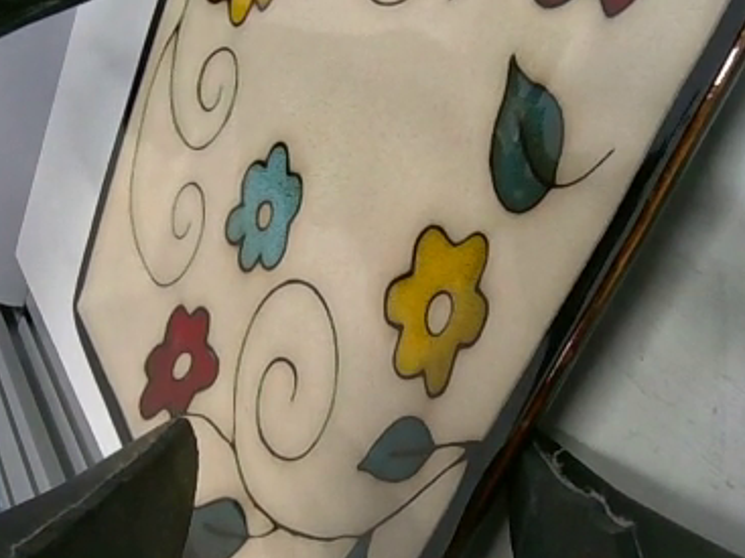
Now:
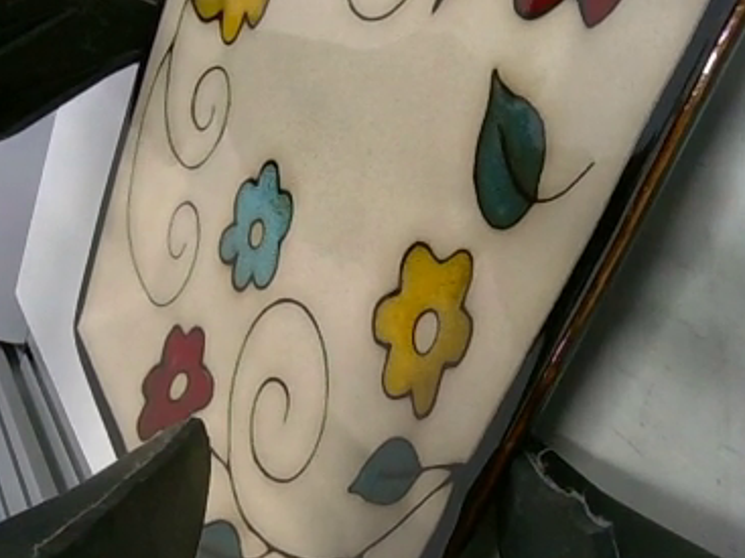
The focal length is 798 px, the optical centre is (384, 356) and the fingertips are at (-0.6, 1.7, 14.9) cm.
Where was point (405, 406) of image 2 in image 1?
[417, 386]
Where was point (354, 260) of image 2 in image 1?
[365, 242]
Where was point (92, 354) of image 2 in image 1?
[92, 332]
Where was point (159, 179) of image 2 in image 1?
[163, 159]
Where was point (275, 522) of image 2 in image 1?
[281, 499]
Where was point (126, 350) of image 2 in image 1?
[128, 329]
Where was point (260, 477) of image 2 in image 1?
[267, 456]
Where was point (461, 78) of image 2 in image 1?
[478, 64]
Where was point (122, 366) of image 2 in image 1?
[124, 345]
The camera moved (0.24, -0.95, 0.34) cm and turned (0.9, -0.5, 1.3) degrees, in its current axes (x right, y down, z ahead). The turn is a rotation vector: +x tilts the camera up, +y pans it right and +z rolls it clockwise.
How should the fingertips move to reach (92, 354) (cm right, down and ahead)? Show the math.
Match in image 1: (92, 332)
Lens distortion: small
Without the rotation = (92, 332) rotated by (-0.9, 0.5, -1.3) degrees = (100, 351)
Shift in x = 100 − 92 = 8 px, too small to triangulate
Estimated depth ≈ 29.6 cm
Right of the camera = (x − centre x) × depth / focal length = (92 − 384) × 29.6 / 798 = -10.8 cm
Down from the camera = (y − centre y) × depth / focal length = (354 − 356) × 29.6 / 798 = -0.1 cm
From the fingertips = (right, down, depth) − fingertips = (-10.8, -0.1, 29.6) − (-0.6, 1.7, 14.9) = (-10.2, -1.8, 14.7) cm
Would closing now pinch that exact spot? no
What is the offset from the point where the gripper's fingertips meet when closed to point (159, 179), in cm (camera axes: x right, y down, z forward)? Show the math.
Match in image 1: (163, 159)
Lens distortion: small
Without the rotation = (163, 159) rotated by (-0.9, 0.5, -1.3) degrees = (167, 178)
Shift in x = 167 − 159 = 8 px, too small to triangulate
Estimated depth ≈ 26.2 cm
Right of the camera = (x − centre x) × depth / focal length = (159 − 384) × 26.2 / 798 = -7.4 cm
Down from the camera = (y − centre y) × depth / focal length = (179 − 356) × 26.2 / 798 = -5.8 cm
From the fingertips = (right, down, depth) − fingertips = (-7.4, -5.8, 26.2) − (-0.6, 1.7, 14.9) = (-6.8, -7.5, 11.3) cm
Would closing now pinch that exact spot? no
